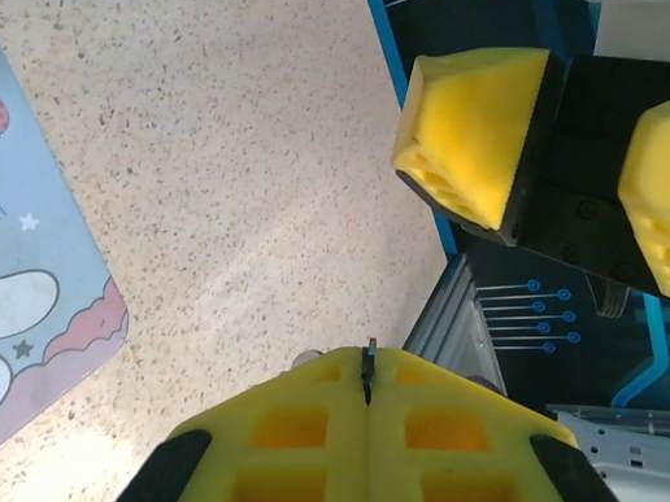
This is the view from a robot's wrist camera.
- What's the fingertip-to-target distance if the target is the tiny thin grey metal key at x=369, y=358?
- 0.011 metres
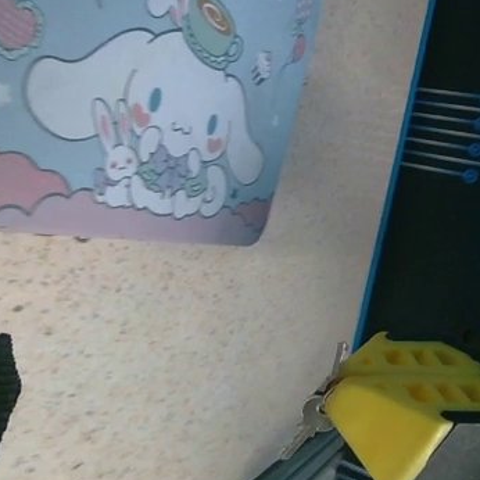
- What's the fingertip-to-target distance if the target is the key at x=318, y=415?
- 0.119 metres
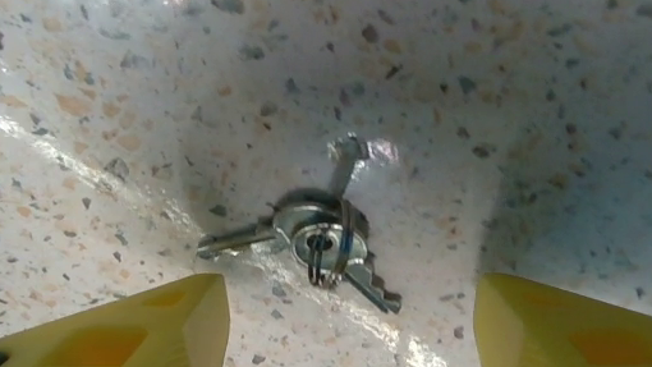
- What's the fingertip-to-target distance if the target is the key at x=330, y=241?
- 0.012 metres
